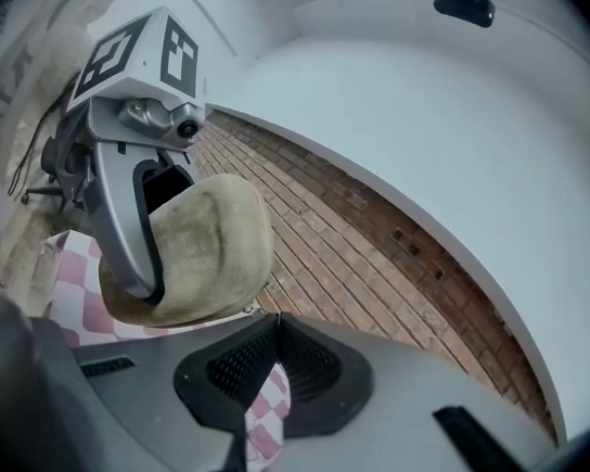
In this image, the depth of the case at pixel (202, 246) is roughly 9 centimeters.
The camera sees point (208, 114) at a depth of 160 centimeters.
Relative to the camera, point (243, 162) sits at a depth of 95 centimeters.
Comparing point (274, 130) with point (286, 284), the object at greater depth is point (274, 130).
Point (286, 284) and the case at pixel (202, 246) are 55 centimeters apart.
